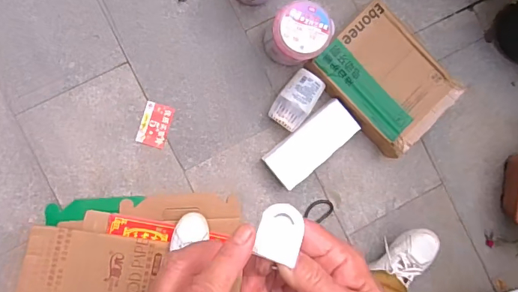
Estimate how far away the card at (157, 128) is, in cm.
106.4
